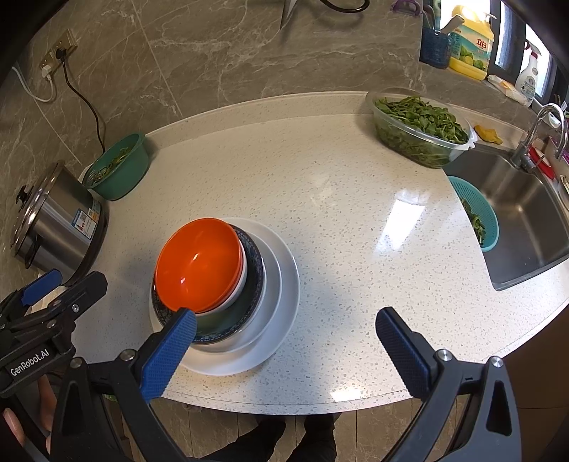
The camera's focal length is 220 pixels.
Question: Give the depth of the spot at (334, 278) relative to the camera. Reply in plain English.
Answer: Roughly 0.276 meters from the viewpoint.

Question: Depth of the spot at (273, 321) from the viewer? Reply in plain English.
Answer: It's roughly 0.244 meters from the lens.

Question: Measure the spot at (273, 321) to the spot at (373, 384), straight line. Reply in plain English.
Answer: About 0.145 meters, straight-line.

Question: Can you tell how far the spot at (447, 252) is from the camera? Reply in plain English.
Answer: About 0.263 meters.

